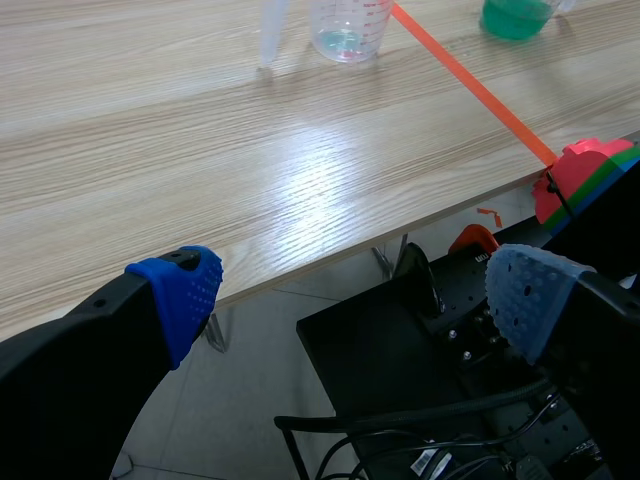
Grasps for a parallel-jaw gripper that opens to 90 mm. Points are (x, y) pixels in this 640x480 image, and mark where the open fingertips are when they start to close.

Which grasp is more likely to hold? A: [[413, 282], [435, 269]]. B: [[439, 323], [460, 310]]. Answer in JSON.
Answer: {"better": "A", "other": "misses"}

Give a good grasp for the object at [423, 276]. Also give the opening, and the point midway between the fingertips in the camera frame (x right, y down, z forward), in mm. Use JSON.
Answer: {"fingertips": [[414, 282], [435, 270]], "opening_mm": 34, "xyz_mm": [133, 37, 516]}

